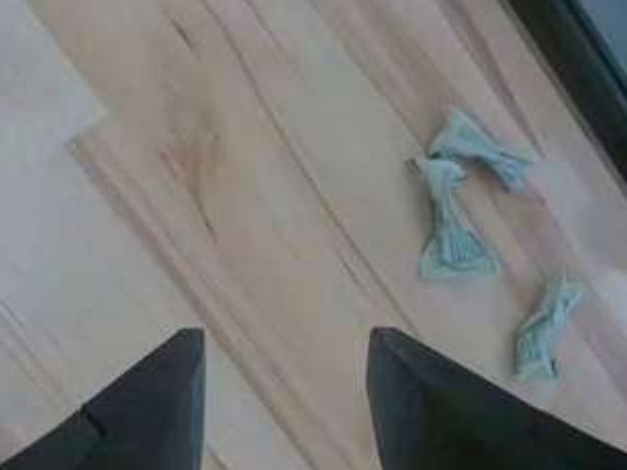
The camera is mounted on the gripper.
Out of the surface at <411, 99> and the surface at <252, 156>, the one further from the camera is the surface at <411, 99>.
Seen from the camera, the surface at <293, 340> lies at a depth of 24.1 centimeters.
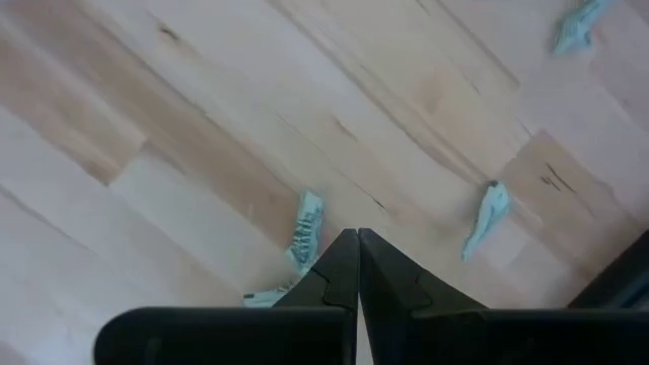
Out of the surface at <255, 196> and the surface at <364, 278>, the one further from the camera is the surface at <255, 196>.
Seen from the camera, the surface at <259, 273> lies at a depth of 22.4 centimeters.
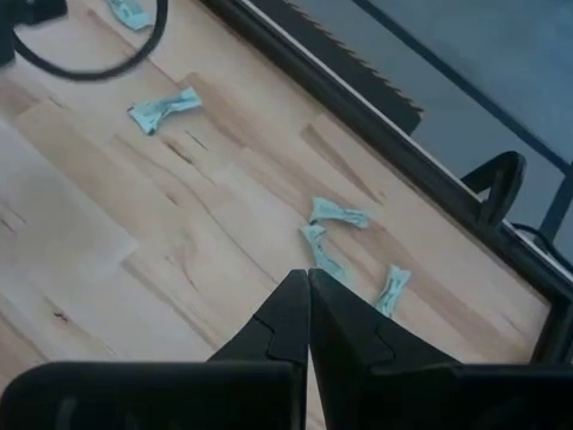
Out of the surface at <451, 126> and the surface at <123, 258>, the one further from the camera is the surface at <451, 126>.
Seen from the camera, the surface at <90, 81> lies at a depth of 33.3 centimeters.
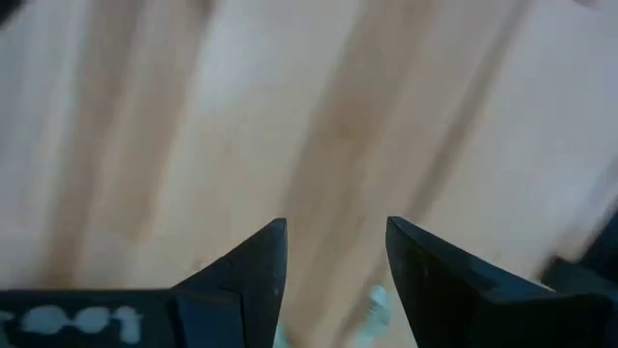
Seen from the camera, the surface at <438, 216> lies at a depth of 23.9 centimeters.
